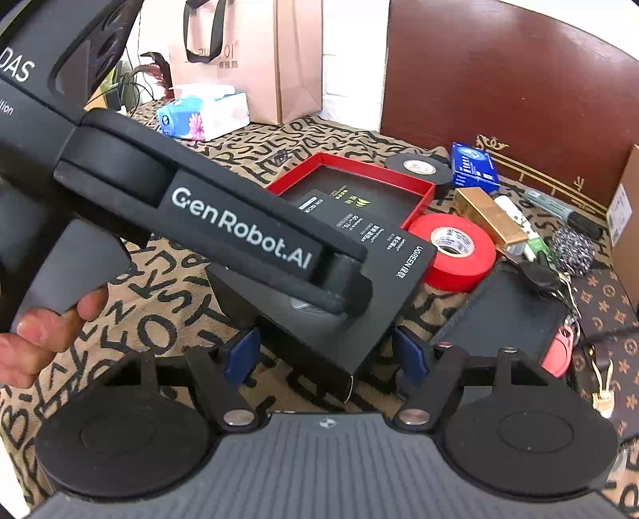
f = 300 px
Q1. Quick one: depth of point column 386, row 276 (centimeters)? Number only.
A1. 13.6

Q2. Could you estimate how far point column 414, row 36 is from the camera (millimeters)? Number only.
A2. 323

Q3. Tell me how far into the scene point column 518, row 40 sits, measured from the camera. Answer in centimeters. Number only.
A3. 23.9

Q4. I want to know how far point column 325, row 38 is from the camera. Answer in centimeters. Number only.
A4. 40.7

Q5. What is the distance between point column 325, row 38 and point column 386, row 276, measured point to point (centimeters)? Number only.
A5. 47.4

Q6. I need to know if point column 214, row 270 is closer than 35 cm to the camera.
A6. yes

